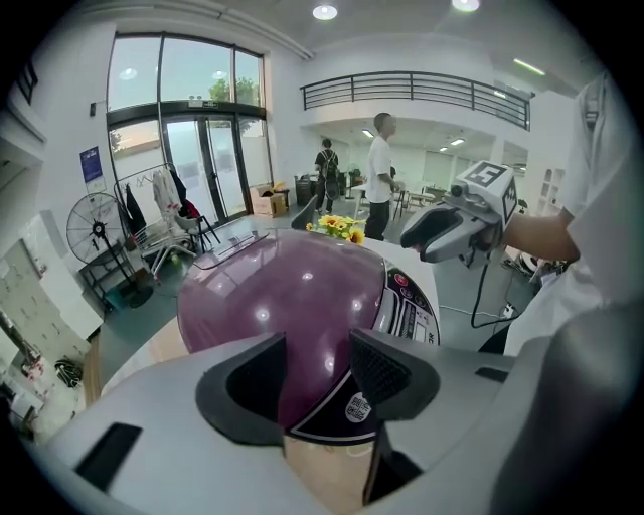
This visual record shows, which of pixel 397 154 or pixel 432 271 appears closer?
pixel 432 271

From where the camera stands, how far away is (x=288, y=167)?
13.114 feet

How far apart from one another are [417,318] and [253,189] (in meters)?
4.01

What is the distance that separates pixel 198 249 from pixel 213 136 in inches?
93.06

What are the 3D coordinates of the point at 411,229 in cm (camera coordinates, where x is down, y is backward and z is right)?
(-4.0, -19.4, 13.3)

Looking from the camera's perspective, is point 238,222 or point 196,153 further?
point 238,222

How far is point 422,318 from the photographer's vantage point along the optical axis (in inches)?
5.59

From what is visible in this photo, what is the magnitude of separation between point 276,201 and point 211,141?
1.94m

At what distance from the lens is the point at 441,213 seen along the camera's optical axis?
19.1 centimetres

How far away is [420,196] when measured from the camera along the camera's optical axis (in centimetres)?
365.2

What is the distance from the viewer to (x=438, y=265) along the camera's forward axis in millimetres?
1757

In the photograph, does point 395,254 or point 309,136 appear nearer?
point 395,254

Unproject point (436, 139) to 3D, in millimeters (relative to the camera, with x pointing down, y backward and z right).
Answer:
(-3847, -3396, 3829)

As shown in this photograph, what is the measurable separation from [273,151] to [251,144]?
0.63m

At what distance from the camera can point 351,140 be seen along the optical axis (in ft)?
16.17

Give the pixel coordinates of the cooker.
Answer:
(292, 292)

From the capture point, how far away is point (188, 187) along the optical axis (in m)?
2.24

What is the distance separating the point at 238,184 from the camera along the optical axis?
3.21 metres
